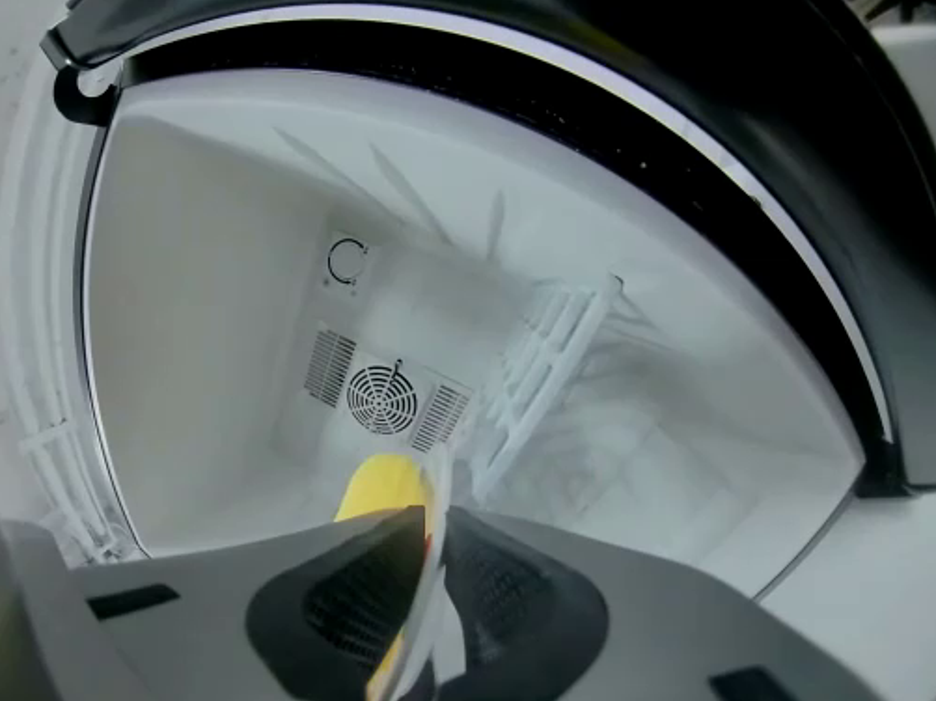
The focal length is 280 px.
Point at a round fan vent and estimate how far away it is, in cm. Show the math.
Position in the image: (381, 399)
Opposite edges: (366, 367), (398, 432)
Span in pixels = √((398 - 366)² + (432 - 367)²) = 72 px
Real span ≈ 8.2 cm
Depth = focal length × real span / span in pixels = 280 × 8.2 / 72 = 31.9 cm
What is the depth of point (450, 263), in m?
0.258
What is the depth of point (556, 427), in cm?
28.7
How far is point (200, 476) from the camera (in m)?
0.236
